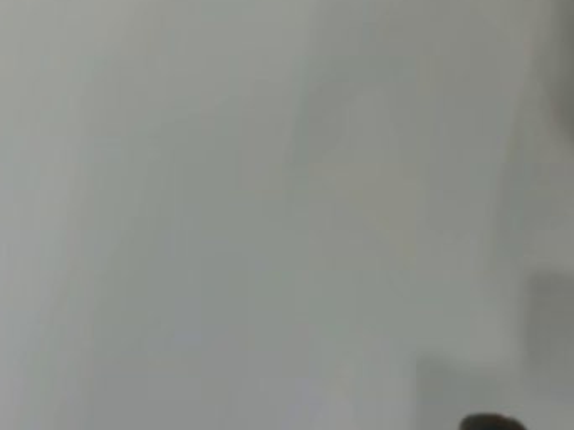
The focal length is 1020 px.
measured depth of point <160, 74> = 26.3 cm
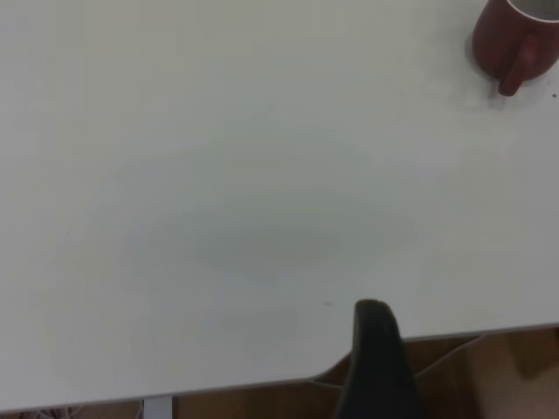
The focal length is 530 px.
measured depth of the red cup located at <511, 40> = 52.8 cm
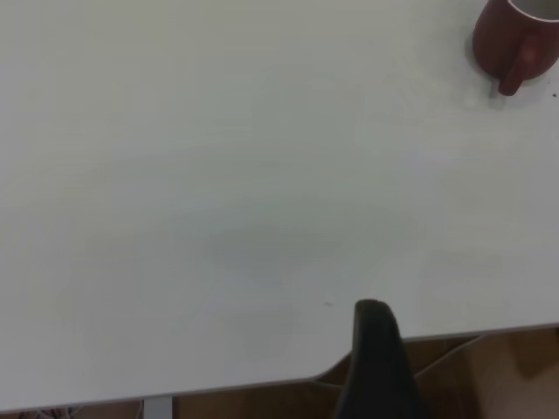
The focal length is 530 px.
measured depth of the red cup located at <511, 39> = 52.8 cm
